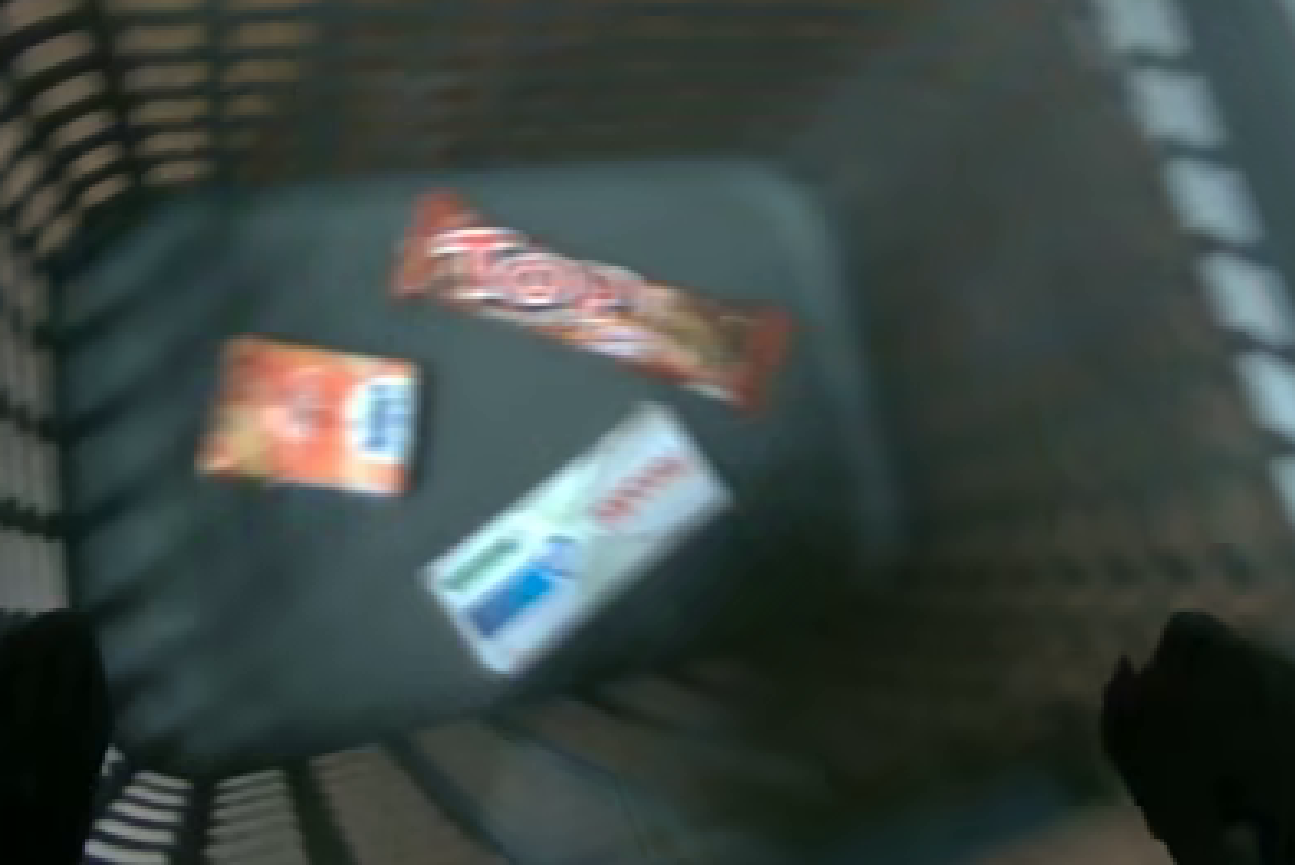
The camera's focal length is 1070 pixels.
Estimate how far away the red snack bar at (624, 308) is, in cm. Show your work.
Real size ~ 18.6 cm
Endpoints: (405, 237), (780, 359)
Apparent size = sqrt((780 - 405)**2 + (359 - 237)**2) = 394 px
Depth = focal length * real size / apparent size = 1070 * 18.6 / 394 = 50.5 cm
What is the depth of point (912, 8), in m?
0.440
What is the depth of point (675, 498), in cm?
47.1
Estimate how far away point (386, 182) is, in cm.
47.4
